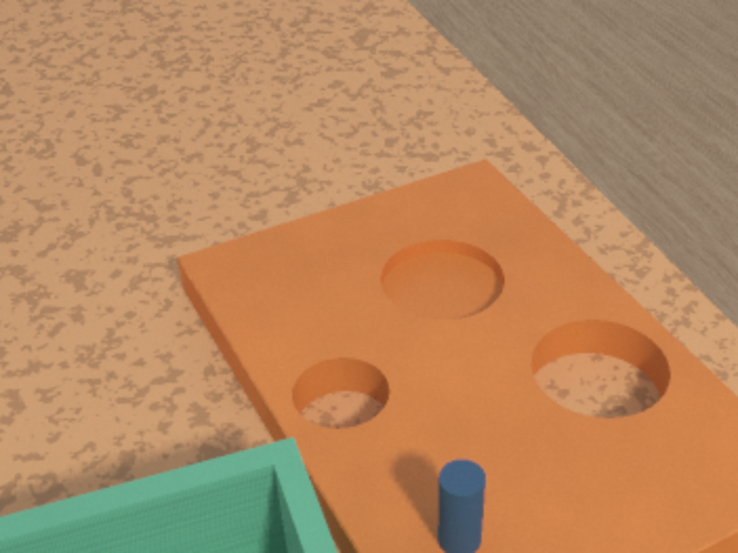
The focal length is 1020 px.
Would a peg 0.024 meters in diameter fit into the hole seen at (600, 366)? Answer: Yes
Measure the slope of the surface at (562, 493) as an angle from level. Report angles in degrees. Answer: Approx. 0 degrees
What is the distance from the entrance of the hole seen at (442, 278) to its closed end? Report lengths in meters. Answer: Approx. 0.005 meters
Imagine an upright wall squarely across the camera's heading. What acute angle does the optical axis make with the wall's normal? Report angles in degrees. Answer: Approx. 40 degrees
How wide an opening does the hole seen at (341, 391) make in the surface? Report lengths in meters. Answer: Approx. 0.025 meters
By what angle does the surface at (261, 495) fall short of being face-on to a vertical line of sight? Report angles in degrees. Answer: Approx. 90 degrees
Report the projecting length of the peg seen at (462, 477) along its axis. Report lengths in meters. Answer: Approx. 0.022 meters
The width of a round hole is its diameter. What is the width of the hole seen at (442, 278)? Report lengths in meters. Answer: Approx. 0.035 meters
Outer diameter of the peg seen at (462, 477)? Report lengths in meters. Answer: Approx. 0.010 meters
